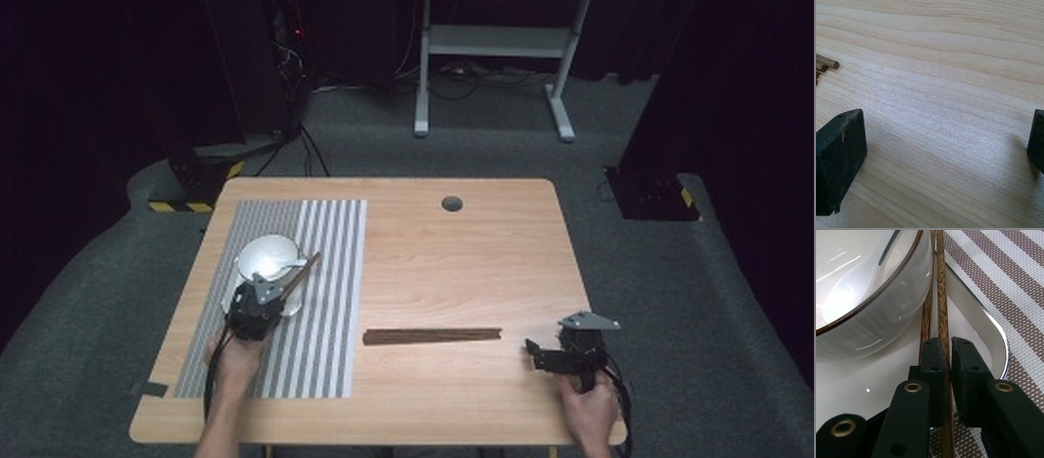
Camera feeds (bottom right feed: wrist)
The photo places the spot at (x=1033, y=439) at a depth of 5 cm.
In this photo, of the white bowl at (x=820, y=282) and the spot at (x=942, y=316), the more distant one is the white bowl at (x=820, y=282).
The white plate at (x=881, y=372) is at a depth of 14 cm.
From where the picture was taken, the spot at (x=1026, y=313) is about 14 cm away.
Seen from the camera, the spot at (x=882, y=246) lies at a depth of 11 cm.
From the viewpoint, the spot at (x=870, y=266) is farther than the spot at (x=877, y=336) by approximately 3 cm.
